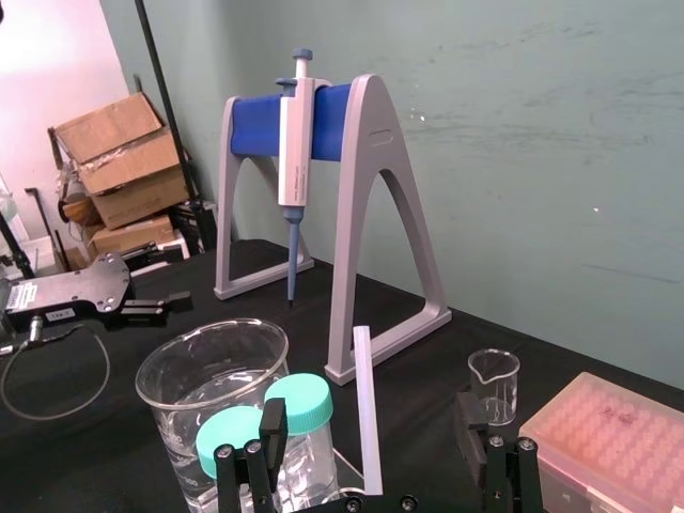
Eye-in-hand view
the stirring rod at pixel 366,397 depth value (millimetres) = 165
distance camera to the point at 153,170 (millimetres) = 1691
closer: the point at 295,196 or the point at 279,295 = point at 295,196
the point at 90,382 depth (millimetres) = 466
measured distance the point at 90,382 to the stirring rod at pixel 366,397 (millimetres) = 428
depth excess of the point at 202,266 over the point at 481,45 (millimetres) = 112
